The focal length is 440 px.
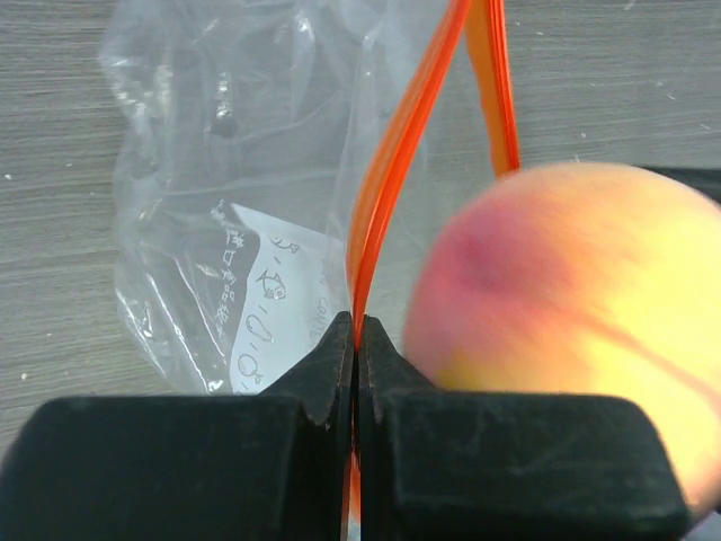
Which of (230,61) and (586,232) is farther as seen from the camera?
(230,61)

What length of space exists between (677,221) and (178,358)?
32.3cm

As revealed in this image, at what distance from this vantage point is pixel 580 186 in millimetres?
90

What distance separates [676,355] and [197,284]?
0.993ft

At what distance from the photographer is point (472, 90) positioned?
1.134 feet

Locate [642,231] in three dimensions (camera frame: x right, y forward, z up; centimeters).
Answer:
(5.1, 7.9, 0.7)

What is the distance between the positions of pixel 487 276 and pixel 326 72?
0.272 m

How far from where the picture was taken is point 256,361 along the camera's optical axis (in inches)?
13.57

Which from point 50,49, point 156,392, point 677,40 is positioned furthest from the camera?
point 677,40

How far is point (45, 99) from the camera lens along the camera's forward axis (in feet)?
0.917

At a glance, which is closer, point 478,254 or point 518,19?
point 478,254

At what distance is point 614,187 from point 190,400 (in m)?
0.087

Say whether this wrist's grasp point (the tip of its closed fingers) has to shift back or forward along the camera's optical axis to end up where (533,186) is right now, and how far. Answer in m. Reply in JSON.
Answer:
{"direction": "back", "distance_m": 0.053}

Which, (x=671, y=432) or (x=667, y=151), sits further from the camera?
(x=667, y=151)

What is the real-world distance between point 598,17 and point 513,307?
1.271 feet

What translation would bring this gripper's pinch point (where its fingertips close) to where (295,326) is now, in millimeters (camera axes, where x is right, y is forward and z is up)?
(-49, 199, -25)

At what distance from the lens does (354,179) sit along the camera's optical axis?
13.20 inches

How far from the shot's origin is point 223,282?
12.84 inches

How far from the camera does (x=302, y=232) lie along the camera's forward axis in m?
0.334

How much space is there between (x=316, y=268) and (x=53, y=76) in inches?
8.37

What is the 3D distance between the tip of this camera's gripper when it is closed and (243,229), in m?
0.198

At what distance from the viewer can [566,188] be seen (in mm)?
91

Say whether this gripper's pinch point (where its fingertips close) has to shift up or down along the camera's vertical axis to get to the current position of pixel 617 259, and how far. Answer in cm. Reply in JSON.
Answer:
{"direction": "up", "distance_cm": 1.9}

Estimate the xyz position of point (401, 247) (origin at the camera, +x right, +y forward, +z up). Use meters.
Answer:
(0.033, 0.354, 0.020)

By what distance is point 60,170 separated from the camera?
0.946 feet

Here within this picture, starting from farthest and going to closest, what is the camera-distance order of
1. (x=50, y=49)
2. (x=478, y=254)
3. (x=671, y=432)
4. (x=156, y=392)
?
(x=156, y=392) → (x=50, y=49) → (x=478, y=254) → (x=671, y=432)

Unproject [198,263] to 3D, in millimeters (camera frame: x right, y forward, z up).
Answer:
(-117, 319, 7)
